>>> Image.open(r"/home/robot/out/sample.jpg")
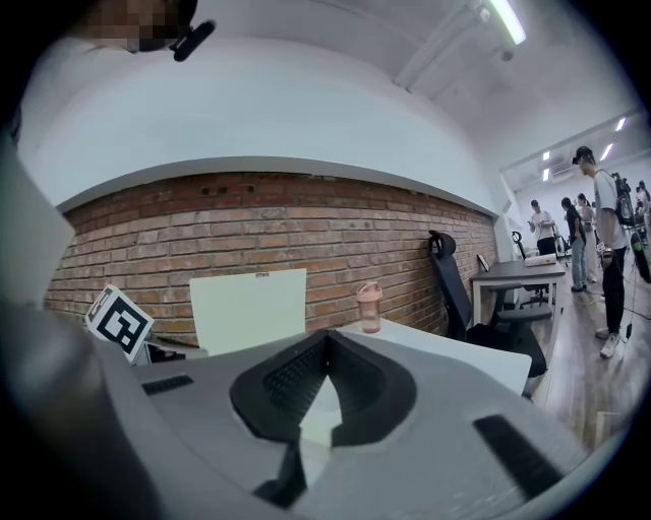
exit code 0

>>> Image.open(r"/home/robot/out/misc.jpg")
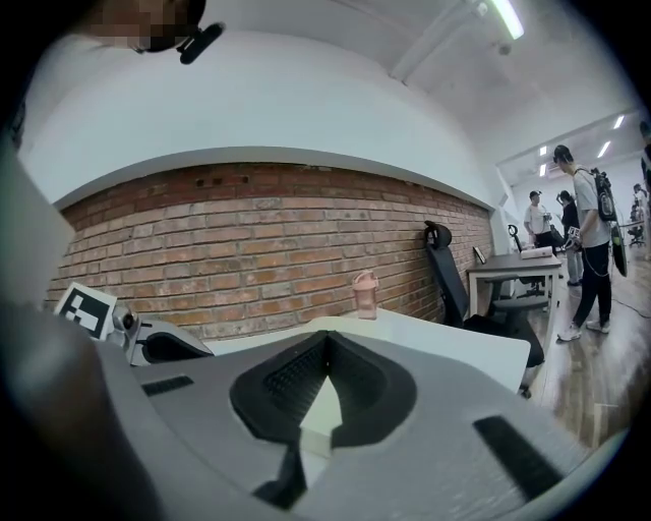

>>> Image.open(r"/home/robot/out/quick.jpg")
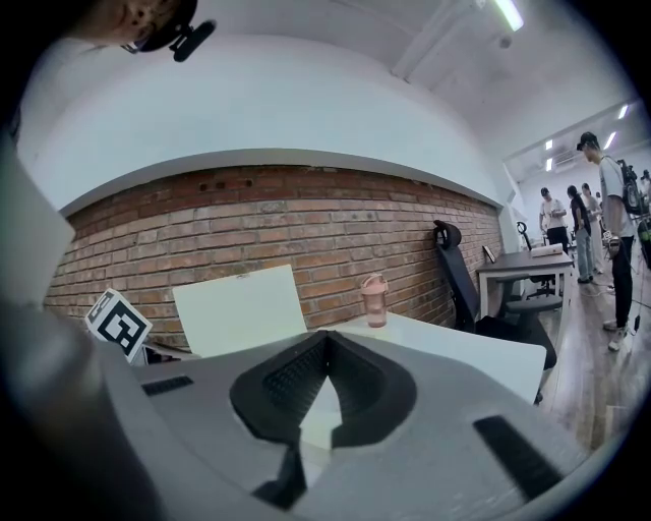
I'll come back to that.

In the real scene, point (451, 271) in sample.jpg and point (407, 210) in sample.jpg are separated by 46.0 centimeters, point to point.
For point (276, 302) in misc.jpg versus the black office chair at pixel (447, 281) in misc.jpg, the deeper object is the black office chair at pixel (447, 281) in misc.jpg.
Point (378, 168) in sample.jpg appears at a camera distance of 65.6 centimeters.
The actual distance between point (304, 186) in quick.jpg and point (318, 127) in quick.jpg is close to 26.4 centimeters.
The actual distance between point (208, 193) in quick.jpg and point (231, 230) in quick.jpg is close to 19.2 centimeters.
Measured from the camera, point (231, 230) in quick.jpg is 52.0 centimeters away.
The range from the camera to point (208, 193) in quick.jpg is 50.1 centimeters.
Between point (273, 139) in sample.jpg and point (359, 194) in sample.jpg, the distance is 48.4 centimeters.
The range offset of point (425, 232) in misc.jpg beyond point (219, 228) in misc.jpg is 38.1 centimeters.
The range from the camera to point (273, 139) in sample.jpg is 49.2 centimeters.
